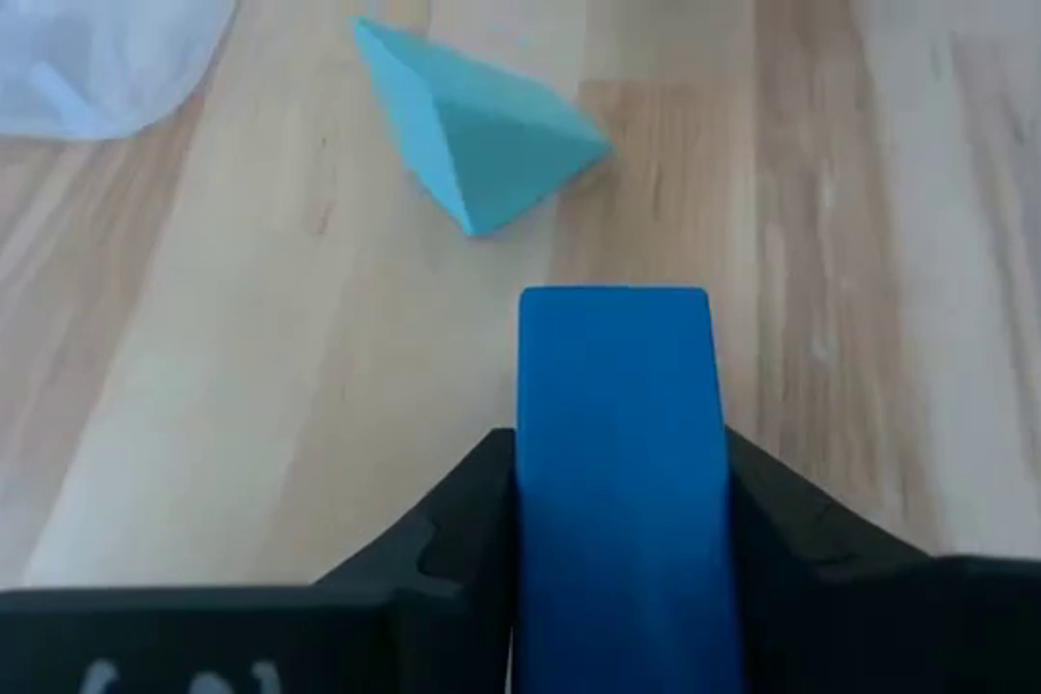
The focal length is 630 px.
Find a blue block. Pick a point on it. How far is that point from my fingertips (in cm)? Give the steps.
Where the fingertips would meet: pixel (593, 457), depth ≈ 10.9 cm
Blue block: pixel (625, 627), depth ≈ 7.6 cm
Ahead = object depth - fingertip depth = 7.6 - 10.9 = -3.3 cm
Right of the fingertips ≈ 0.1 cm
Down from the fingertips ≈ 1.5 cm
Straight-line distance = sqrt(ahead^2 + right^2 + down^2) = sqrt((-3.3)^2 + 0.1^2 + 1.5^2) = 3.6 cm
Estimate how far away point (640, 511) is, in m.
0.080
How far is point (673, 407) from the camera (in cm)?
8.5
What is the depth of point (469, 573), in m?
0.061
